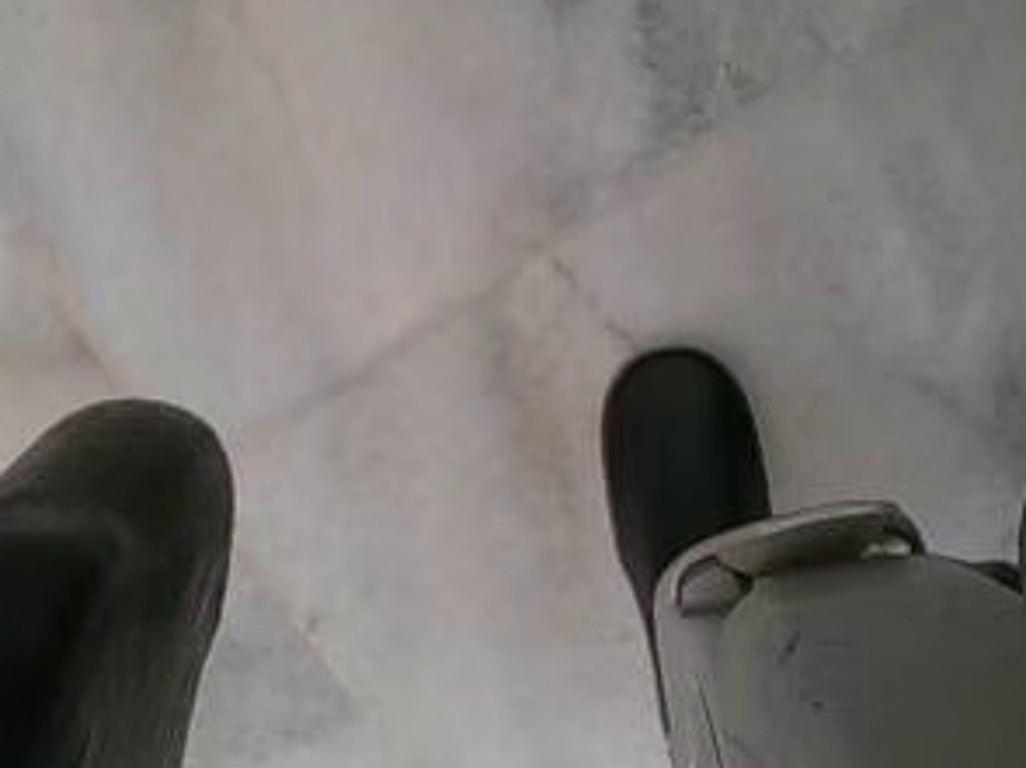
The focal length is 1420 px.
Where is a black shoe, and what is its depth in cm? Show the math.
Location: (683, 460)
Edge pixels: (610, 516), (767, 484)
Size in pixels = sqrt((767 - 610)^2 + (516 - 484)^2) = 160 px
True size: about 7.0 cm
Depth = focal length * true size / size in pixels = 1420 * 7.0 / 160 = 62.1 cm
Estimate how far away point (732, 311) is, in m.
0.642
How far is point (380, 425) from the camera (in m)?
0.658
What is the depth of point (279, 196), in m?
0.651
